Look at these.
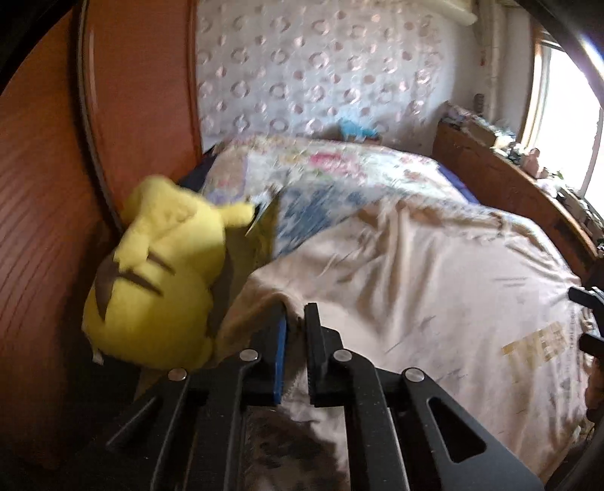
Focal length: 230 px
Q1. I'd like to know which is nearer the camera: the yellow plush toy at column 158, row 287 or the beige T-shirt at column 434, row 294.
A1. the beige T-shirt

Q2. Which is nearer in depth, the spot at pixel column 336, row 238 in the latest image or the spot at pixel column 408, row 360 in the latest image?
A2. the spot at pixel column 408, row 360 in the latest image

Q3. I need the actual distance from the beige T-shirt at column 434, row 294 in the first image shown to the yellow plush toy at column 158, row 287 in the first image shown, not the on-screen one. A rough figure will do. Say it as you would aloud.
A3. thirty-six centimetres

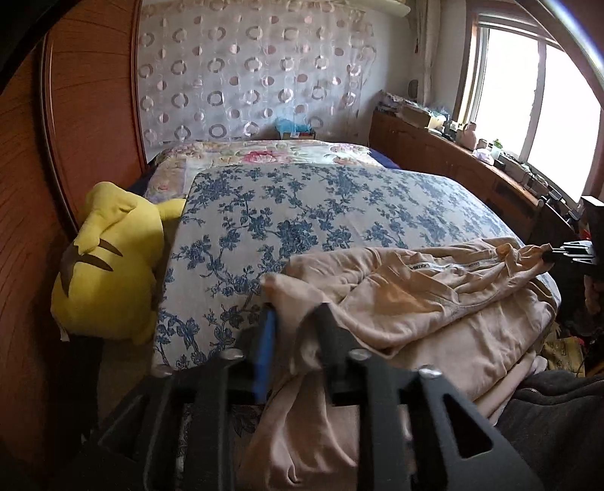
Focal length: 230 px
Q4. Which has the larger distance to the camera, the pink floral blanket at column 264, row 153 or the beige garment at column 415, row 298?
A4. the pink floral blanket

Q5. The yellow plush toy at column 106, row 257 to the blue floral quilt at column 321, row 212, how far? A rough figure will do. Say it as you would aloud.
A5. thirty-nine centimetres

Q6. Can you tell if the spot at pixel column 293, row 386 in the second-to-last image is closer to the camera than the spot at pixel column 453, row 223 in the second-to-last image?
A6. yes

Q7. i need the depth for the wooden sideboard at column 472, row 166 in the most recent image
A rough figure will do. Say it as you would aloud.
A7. one hundred eighteen centimetres

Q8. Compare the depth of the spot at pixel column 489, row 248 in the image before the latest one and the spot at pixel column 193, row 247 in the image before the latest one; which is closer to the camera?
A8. the spot at pixel column 489, row 248 in the image before the latest one

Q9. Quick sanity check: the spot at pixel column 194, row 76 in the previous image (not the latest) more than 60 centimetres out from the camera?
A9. yes

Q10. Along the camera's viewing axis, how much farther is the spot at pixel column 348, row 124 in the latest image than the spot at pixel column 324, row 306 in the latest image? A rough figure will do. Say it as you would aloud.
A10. one hundred ninety-four centimetres

